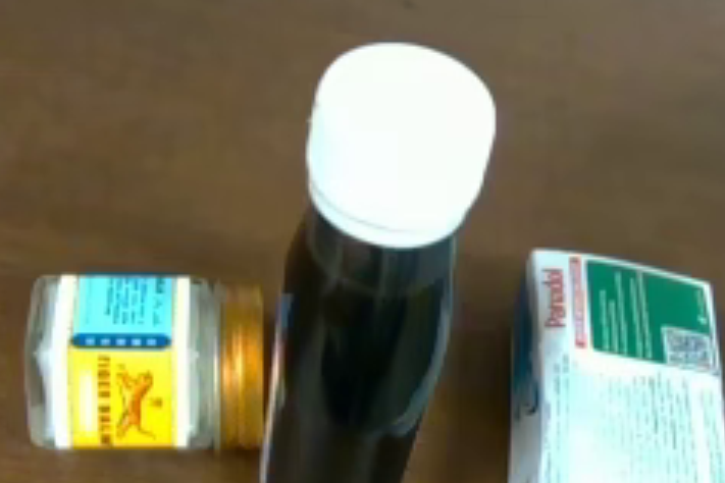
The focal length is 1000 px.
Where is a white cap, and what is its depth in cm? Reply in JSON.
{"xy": [402, 123], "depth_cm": 16.0}
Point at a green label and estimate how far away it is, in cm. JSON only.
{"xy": [653, 325], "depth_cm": 25.6}
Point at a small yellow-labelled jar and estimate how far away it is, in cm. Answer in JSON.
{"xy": [142, 340], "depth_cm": 21.1}
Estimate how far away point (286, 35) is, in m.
0.355
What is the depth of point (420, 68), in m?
0.166
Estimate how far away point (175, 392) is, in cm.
21.5
